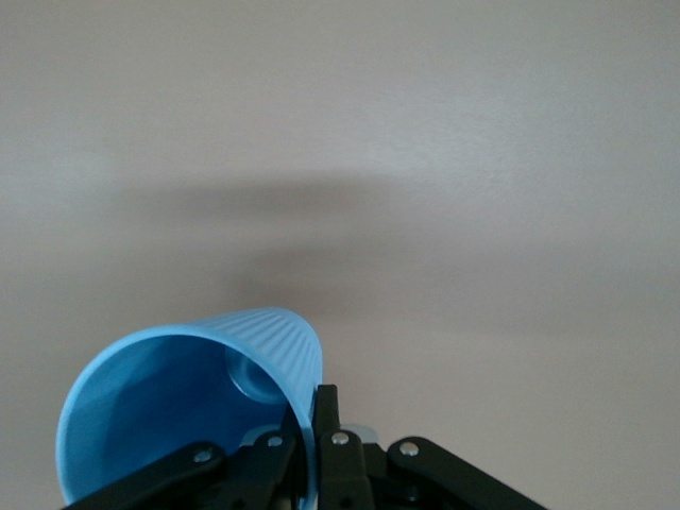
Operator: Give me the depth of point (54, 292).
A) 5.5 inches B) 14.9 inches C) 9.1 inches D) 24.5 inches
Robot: B
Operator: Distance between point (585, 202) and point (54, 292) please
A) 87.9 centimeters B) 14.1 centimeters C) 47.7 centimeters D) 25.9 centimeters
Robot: C
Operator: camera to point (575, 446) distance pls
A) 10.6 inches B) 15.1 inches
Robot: B
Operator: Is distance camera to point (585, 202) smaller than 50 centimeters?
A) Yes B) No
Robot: A
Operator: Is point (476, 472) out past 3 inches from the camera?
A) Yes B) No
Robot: A
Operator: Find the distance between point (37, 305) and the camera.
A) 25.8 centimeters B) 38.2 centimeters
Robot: B
